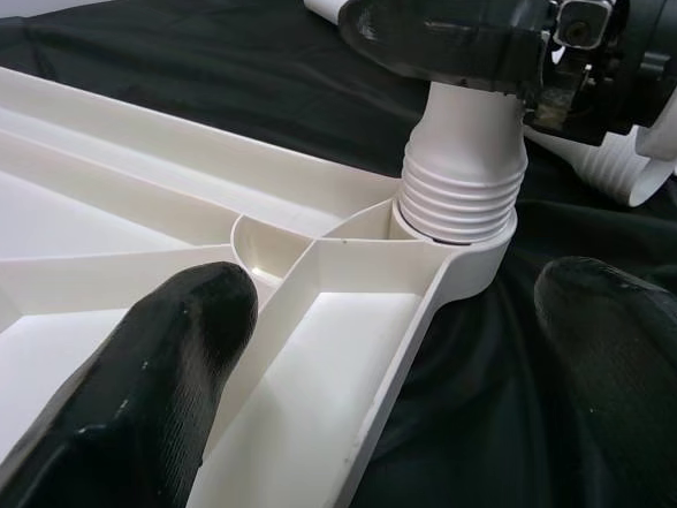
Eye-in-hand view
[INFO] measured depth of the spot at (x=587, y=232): 23.7 cm
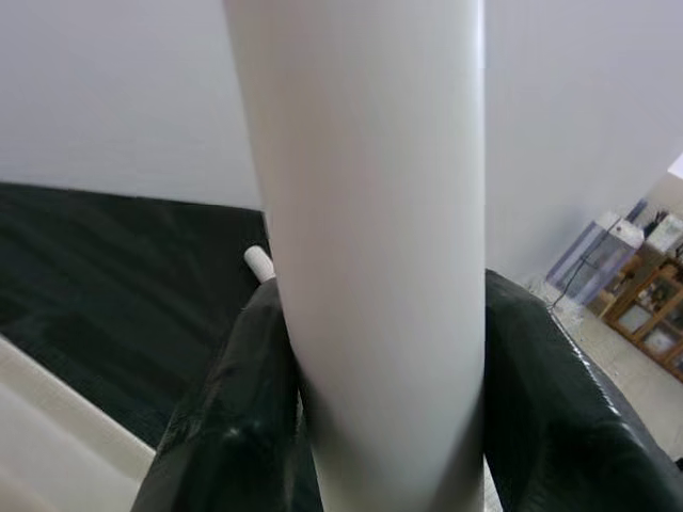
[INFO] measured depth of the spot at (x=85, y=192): 47.1 cm
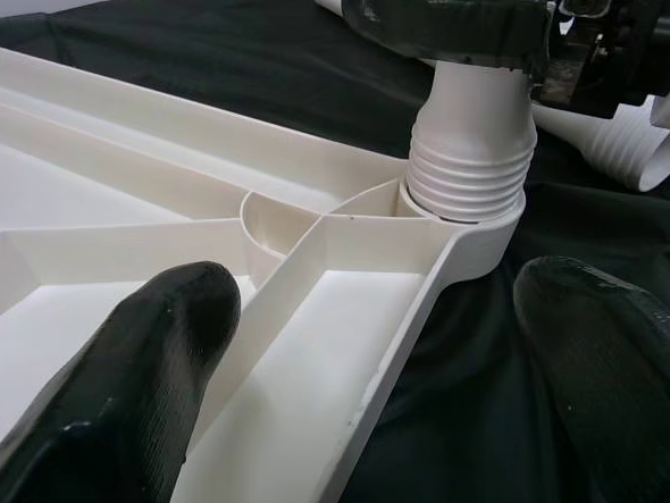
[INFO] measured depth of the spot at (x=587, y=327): 7.6 cm
